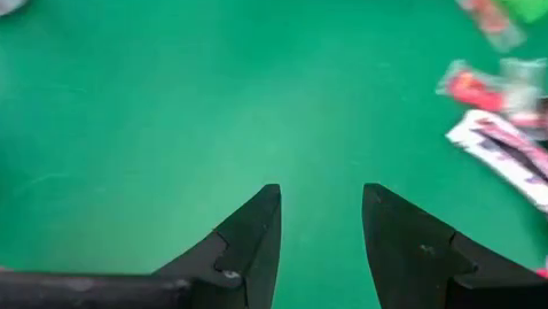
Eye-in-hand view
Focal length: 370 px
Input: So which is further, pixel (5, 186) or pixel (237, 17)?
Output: Pixel (237, 17)
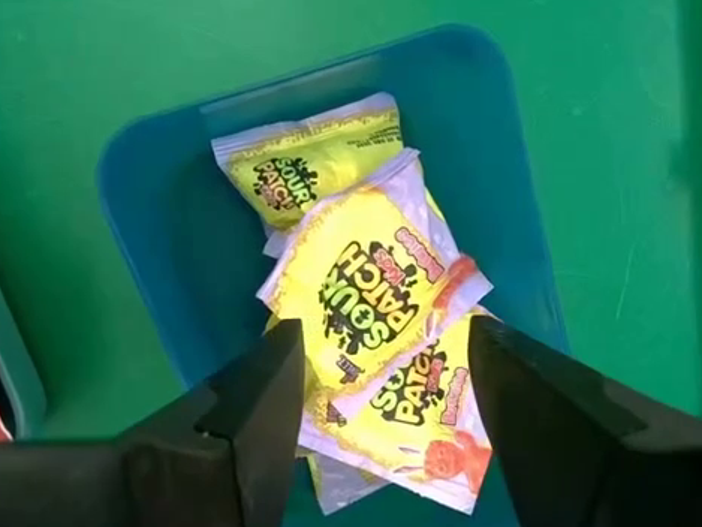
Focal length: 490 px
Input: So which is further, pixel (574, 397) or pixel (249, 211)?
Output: Pixel (249, 211)
